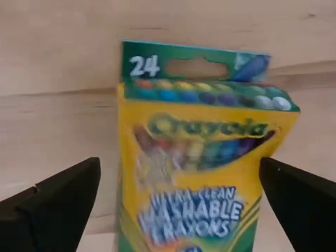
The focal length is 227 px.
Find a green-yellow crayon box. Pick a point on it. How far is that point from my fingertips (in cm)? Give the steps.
Where the fingertips would meet: at (183, 166), depth ≈ 10.9 cm
Green-yellow crayon box: at (202, 168), depth ≈ 10.7 cm
Forward = object depth - fingertip depth = 10.7 - 10.9 = -0.2 cm
Right of the fingertips ≈ 0.9 cm
Down from the fingertips ≈ 0.1 cm
Total distance = sqrt(forward^2 + right^2 + down^2) = sqrt((-0.2)^2 + 0.9^2 + 0.1^2) = 0.9 cm
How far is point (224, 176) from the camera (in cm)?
11.0
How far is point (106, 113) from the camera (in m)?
0.128
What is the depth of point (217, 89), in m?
0.102
